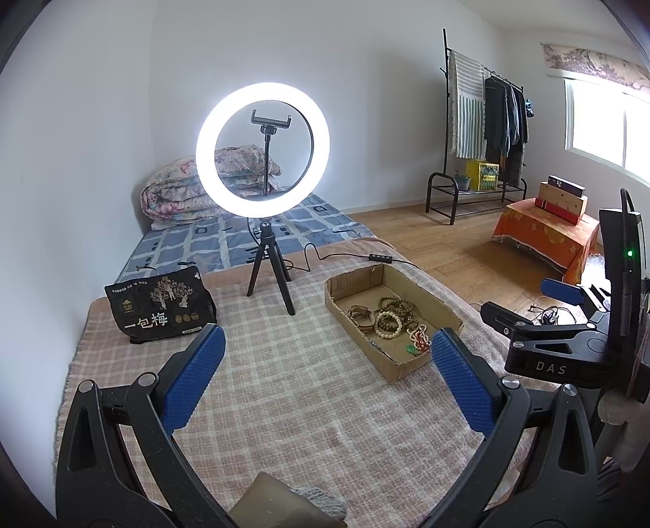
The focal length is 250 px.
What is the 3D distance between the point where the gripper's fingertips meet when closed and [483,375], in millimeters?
83

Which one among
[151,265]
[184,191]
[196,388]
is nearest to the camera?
[196,388]

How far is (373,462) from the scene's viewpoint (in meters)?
0.25

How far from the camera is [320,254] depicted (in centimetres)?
77.4

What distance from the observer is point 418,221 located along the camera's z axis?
6.294 ft

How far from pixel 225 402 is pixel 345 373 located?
212mm

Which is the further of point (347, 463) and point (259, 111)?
point (259, 111)

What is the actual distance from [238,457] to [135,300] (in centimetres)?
36.9

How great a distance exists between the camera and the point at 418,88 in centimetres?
176.2

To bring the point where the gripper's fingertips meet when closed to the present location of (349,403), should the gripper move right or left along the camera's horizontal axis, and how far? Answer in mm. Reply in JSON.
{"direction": "right", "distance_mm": 38}

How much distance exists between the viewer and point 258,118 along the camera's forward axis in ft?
1.24

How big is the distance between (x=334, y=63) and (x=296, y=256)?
62.38 inches

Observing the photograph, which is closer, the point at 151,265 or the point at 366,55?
the point at 151,265

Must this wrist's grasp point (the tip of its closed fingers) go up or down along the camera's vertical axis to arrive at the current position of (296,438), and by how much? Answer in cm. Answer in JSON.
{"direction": "down", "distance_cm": 22.7}

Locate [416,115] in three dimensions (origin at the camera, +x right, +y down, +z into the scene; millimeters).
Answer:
(810, -1258, 1879)

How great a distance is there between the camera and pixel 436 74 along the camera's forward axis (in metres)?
1.74

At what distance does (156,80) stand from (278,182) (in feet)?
3.94

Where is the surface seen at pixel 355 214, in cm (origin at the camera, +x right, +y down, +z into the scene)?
(25.0, -36.0, 209.8)

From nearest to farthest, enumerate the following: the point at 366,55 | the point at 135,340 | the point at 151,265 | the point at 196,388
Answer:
the point at 196,388 → the point at 135,340 → the point at 151,265 → the point at 366,55

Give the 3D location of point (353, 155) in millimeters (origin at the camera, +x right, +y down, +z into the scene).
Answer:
(218, -801, 1875)

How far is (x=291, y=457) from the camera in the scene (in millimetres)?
263

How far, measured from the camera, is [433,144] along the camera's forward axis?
207.0cm

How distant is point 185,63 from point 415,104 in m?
1.87

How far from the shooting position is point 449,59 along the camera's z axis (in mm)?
1374

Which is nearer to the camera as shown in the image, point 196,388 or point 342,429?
point 196,388

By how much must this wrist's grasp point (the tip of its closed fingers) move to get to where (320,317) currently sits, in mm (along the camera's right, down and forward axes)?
(-10, 96, 397)

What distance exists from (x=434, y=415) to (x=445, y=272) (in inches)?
42.48
